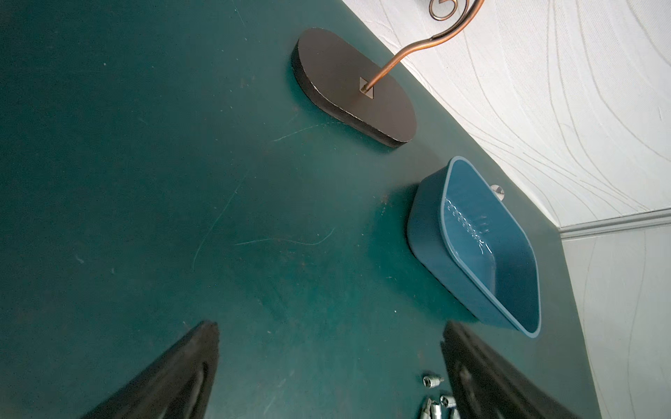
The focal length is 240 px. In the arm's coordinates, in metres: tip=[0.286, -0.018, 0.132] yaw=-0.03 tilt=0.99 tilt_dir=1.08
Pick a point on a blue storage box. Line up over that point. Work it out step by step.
Blue storage box: at (462, 226)
Spot straight below the gripper: (250, 320)
Gap right in the picture ≈ 0.335 m
Gap up in the picture ≈ 0.124 m
Picture right, in the arm's axes = (cos(yaw), sin(yaw)) = (cos(-0.03), sin(-0.03)) = (1.000, -0.030)
Picture up, in the arm's axes = (-sin(yaw), cos(yaw)) = (0.030, 1.000)
Move = gap right * picture right + gap up * picture up = 0.335 * (1.000, -0.030) + 0.124 * (0.030, 1.000) = (0.339, 0.114) m
New position = tip + move = (0.286, -0.018) + (0.339, 0.114) = (0.625, 0.096) m
Distance to move = sqrt(0.339^2 + 0.114^2) = 0.358 m
Lined up before moving (within 0.02 m)? 0.358 >= 0.02, so no
